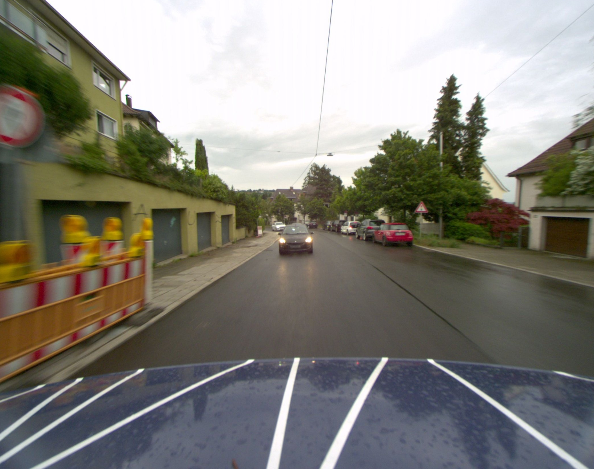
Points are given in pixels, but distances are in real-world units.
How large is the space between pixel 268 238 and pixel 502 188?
28.2 meters

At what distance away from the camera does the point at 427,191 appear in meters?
17.8

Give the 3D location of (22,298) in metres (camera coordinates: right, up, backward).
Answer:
(-2.68, -0.62, -2.55)

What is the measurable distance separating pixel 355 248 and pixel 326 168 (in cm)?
5248

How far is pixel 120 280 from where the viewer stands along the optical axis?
379 cm

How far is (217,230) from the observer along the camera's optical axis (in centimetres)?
1601

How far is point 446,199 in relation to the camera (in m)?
19.8

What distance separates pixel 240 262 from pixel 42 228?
6.35 meters

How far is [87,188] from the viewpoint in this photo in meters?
6.41

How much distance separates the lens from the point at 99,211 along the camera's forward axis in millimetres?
7202

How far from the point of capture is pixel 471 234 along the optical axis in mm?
18044

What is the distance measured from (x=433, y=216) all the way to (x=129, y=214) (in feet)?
77.5

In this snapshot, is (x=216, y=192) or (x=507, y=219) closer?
(x=216, y=192)

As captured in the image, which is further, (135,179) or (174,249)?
(174,249)

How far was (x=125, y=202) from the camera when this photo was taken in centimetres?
780

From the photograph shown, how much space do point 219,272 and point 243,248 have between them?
7803mm

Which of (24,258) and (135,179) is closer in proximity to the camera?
(24,258)

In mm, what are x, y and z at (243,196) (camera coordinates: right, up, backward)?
(-4706, 3335, -22425)

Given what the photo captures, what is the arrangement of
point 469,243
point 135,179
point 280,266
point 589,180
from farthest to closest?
point 469,243 > point 589,180 > point 280,266 > point 135,179

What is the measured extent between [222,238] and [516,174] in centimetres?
2543

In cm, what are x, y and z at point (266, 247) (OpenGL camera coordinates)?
(-210, -87, -1769)

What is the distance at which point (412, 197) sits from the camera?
18277 mm

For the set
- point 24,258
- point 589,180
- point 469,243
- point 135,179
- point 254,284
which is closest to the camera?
point 24,258
